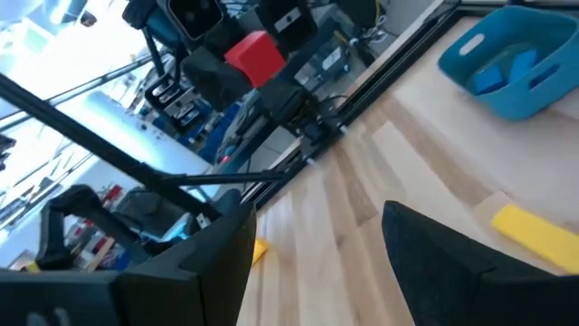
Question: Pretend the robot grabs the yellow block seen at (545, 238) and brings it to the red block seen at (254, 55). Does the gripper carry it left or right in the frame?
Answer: left

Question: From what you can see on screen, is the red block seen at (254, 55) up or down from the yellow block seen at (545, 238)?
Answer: up

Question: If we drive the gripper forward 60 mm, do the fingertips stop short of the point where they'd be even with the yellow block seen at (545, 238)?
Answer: Yes

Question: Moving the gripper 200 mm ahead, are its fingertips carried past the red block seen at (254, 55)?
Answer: Yes

